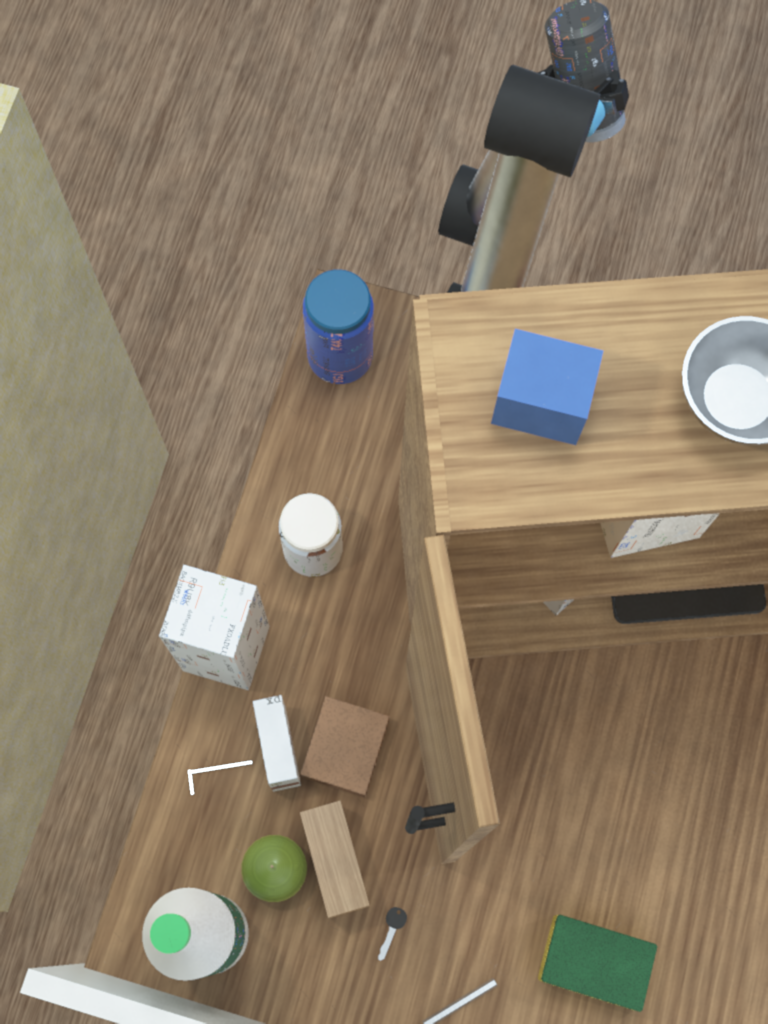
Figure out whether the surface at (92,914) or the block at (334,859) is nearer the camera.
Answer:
The nearer one is the block at (334,859).
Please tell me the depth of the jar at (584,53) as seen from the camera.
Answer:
1.50 m.
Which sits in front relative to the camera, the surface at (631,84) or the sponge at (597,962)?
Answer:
The sponge at (597,962) is nearer.
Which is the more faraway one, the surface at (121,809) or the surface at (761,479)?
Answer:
It would be the surface at (121,809).
